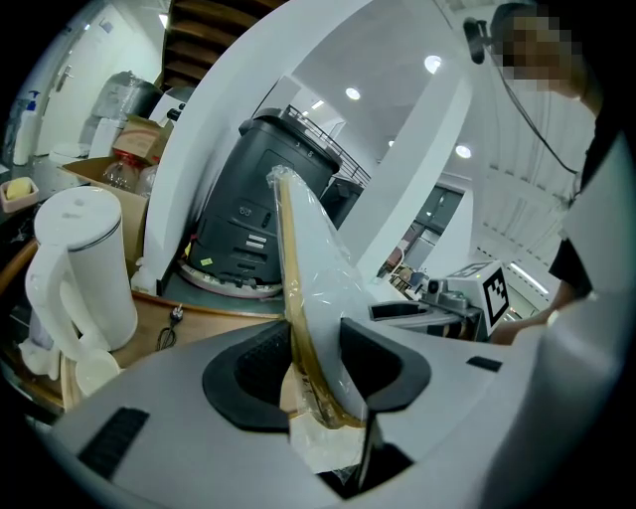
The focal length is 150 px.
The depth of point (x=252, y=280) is 88.8 centimetres.
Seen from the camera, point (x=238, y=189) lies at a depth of 60.9 centimetres.
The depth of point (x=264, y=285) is 94.2 centimetres.
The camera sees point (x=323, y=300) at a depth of 10.2 centimetres.
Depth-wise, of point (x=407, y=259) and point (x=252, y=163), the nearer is point (x=252, y=163).
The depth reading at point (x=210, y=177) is 87.8 centimetres.
